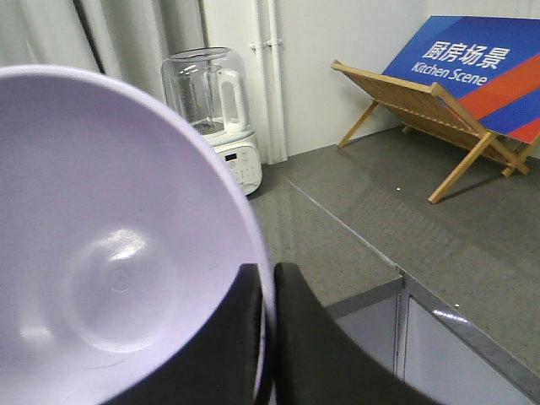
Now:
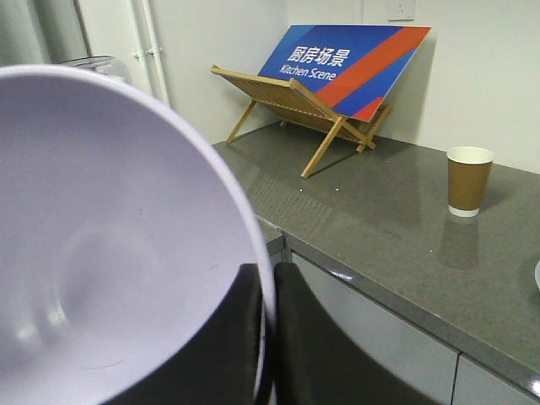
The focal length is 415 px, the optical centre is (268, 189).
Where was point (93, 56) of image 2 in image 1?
[209, 46]
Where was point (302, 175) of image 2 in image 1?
[429, 200]
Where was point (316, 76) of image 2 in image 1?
[460, 78]
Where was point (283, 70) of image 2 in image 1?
[415, 68]
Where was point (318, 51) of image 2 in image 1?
[465, 48]
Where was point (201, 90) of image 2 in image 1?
[317, 87]
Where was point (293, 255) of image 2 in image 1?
[411, 301]
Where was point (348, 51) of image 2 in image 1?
[506, 51]
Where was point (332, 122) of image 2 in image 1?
[478, 138]
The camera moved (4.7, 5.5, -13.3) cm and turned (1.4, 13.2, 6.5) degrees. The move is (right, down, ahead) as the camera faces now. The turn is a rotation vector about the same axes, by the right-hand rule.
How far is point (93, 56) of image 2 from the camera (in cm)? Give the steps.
Same point in image 1: (209, 46)
Lens distortion: small
Without the rotation = (209, 46) rotated by (-1.4, -13.2, -6.5) degrees = (91, 62)
Shift in y = 62 - 56 = 6 px, too small to triangulate
Depth by eye ~ 122.1 cm
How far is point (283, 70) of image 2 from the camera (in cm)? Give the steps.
Same point in image 1: (415, 68)
Lens distortion: small
Without the rotation = (415, 68) rotated by (-1.4, -13.2, -6.5) degrees = (300, 75)
Shift in x = 300 - 283 = 17 px
Pixels from centre = 300 - 268 = 32 px
Depth = (focal length * move right - pixels from centre * move ahead) / shift = (415 * 4.7 - 32 * (-13.3)) / 17 = (1950.5 - (-425.6)) / 17 = 2376.1 / 17 = 139.8 cm
